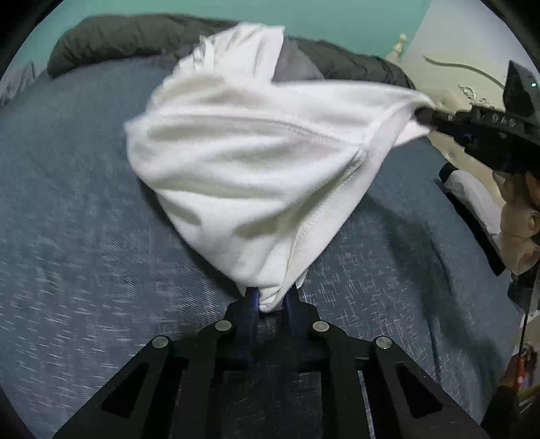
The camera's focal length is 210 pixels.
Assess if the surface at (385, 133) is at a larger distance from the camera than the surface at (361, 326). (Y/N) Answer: N
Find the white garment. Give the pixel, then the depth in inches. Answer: (243, 162), 4.1 in
